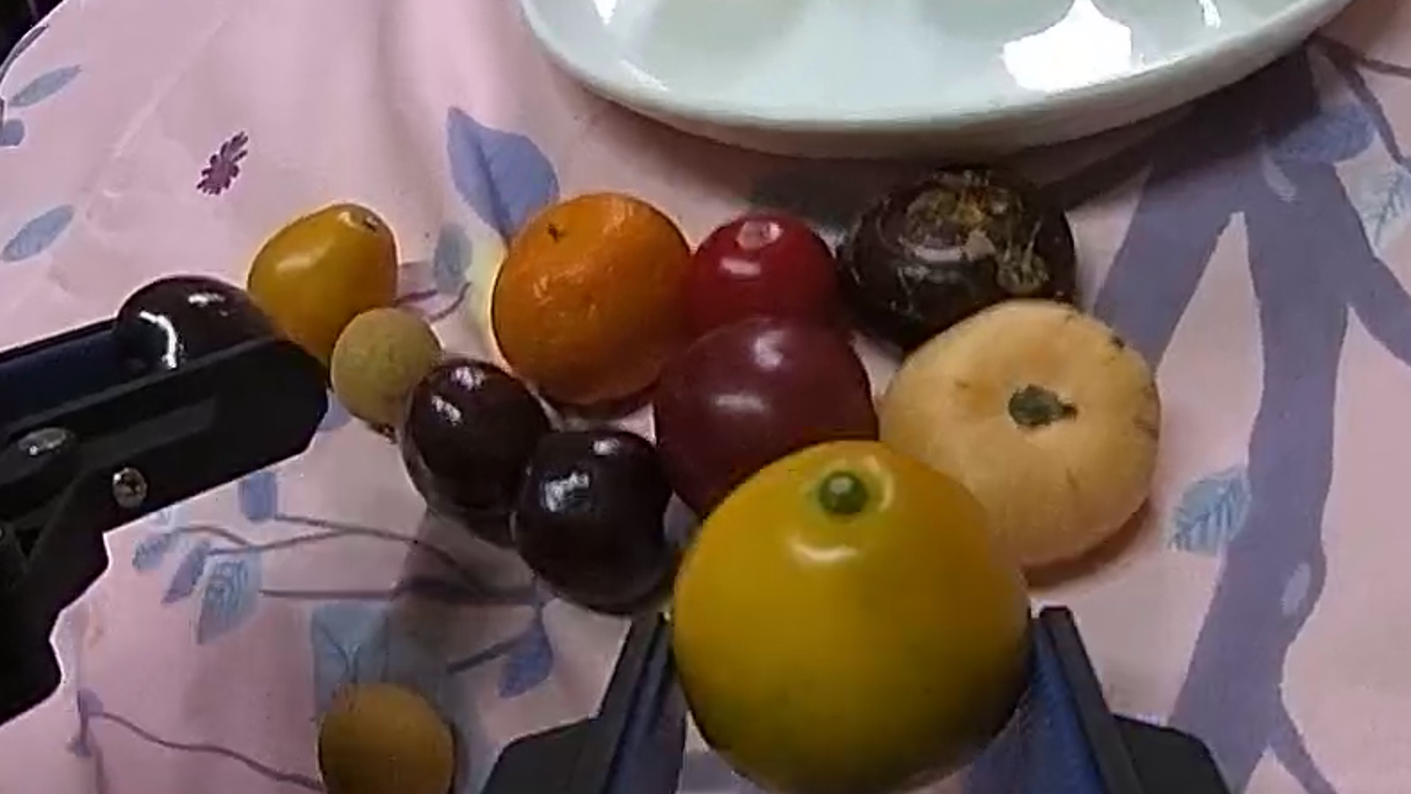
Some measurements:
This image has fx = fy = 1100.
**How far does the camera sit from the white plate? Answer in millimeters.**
272 mm

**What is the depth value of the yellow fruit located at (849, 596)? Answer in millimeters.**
103 mm

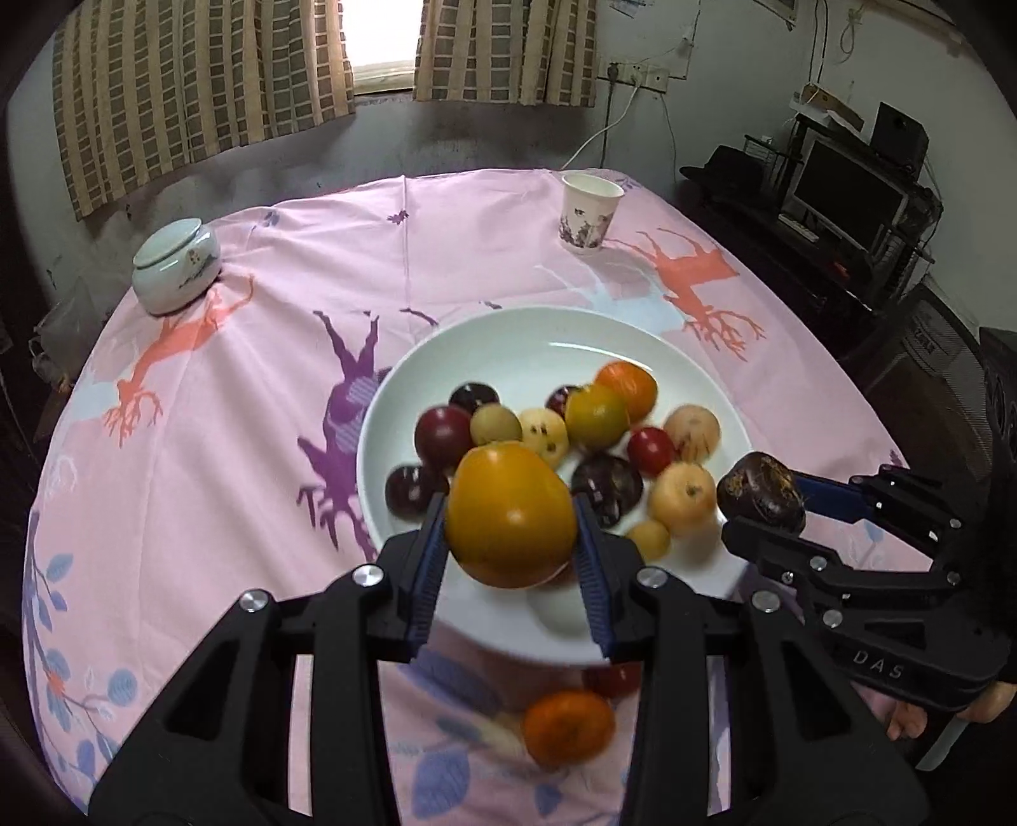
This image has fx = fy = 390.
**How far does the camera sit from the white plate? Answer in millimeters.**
301 mm

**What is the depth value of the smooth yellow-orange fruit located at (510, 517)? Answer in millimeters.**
95 mm

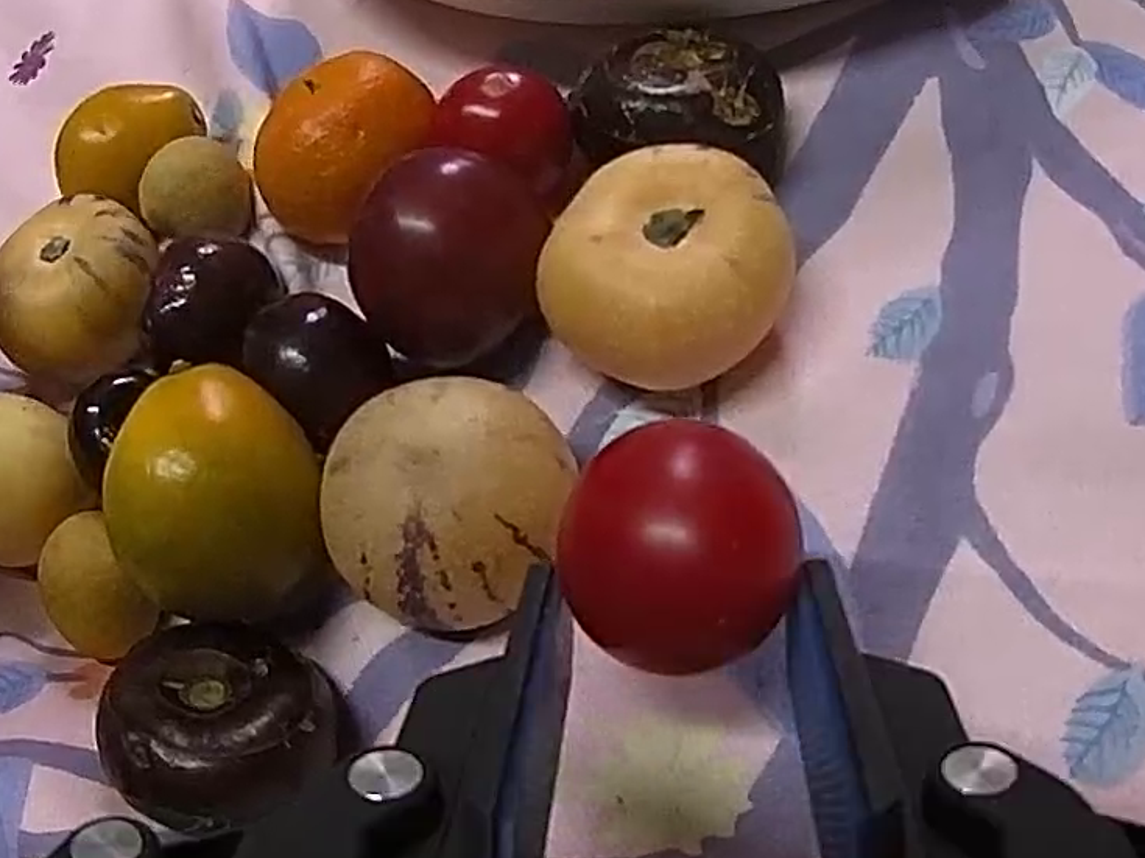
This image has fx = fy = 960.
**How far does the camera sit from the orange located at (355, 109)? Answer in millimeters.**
192 mm

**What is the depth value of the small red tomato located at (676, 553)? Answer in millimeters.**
104 mm

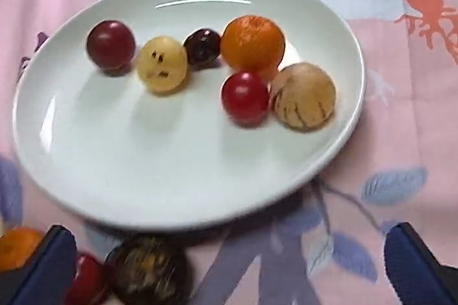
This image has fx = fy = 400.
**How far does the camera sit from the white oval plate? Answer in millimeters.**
259 mm

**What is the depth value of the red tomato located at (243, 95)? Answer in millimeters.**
256 mm

